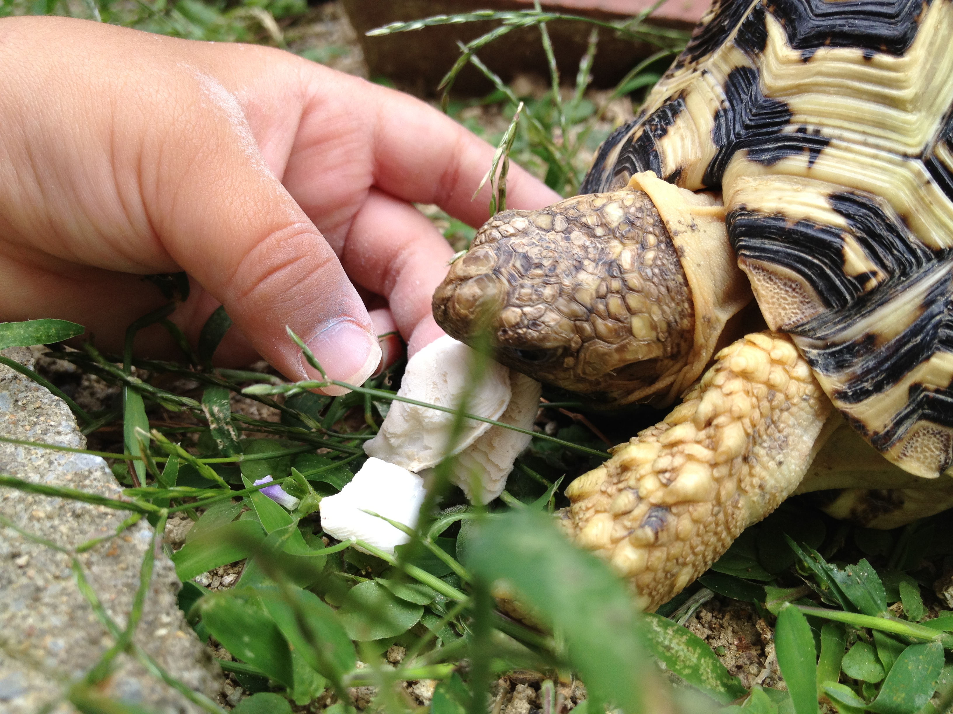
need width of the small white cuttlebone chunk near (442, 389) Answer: About 15 millimetres
